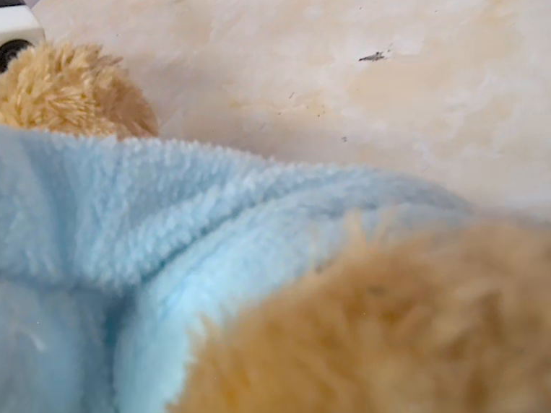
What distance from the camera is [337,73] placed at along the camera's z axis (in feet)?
0.990

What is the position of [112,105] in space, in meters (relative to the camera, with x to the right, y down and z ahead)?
(-0.051, -0.030, 0.144)

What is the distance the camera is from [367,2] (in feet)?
1.093

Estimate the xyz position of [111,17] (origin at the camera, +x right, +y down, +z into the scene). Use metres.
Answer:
(-0.173, -0.187, 0.484)

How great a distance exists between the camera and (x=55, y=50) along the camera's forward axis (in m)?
0.144

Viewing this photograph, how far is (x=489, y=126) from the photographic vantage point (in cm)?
24.4

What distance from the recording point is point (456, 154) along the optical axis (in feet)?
0.790

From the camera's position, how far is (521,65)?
0.259 m

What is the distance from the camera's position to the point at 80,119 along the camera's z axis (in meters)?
0.135

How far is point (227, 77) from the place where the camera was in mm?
341

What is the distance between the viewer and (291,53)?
33.0 centimetres

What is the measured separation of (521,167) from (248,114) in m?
0.146

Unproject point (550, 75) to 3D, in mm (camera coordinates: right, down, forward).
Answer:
(116, -55, 250)
